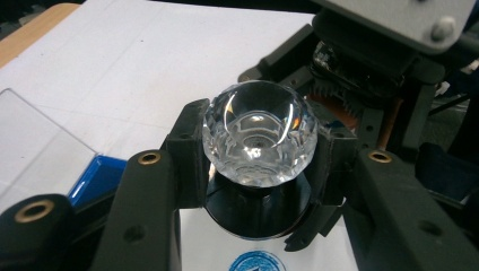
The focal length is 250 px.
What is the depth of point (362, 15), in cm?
8.7
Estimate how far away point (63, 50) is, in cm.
36.5
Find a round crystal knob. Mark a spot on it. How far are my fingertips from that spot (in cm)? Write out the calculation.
Where the fingertips would meet: pixel (250, 125), depth ~ 10.8 cm
Round crystal knob: pixel (258, 155), depth ~ 7.9 cm
Ahead = object depth - fingertip depth = 7.9 - 10.8 = -2.9 cm
Right of the fingertips ~ 0.1 cm
Down from the fingertips ~ 1.1 cm
Total distance = sqrt(ahead**2 + right**2 + down**2) = sqrt((-2.9)**2 + 0.1**2 + 1.1**2) = 3.1 cm
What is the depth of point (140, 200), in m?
0.060
